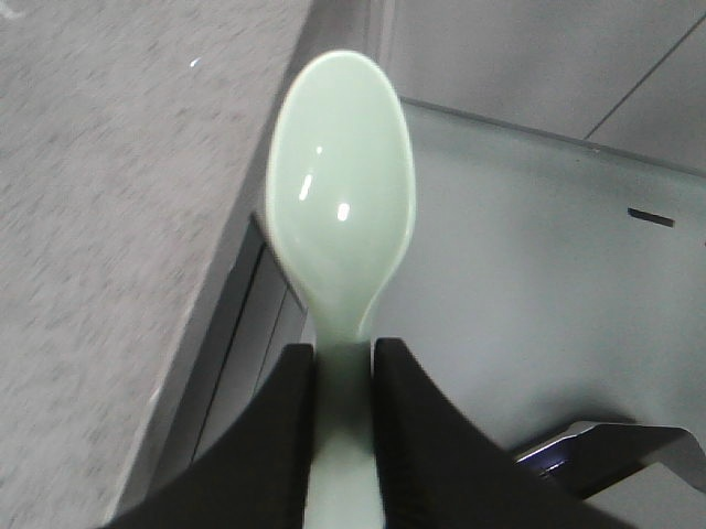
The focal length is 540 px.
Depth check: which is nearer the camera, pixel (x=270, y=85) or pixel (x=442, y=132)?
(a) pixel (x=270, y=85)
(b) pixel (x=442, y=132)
a
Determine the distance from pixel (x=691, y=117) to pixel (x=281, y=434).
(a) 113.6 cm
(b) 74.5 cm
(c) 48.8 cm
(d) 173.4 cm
a
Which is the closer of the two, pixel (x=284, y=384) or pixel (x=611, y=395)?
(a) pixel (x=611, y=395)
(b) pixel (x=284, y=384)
b
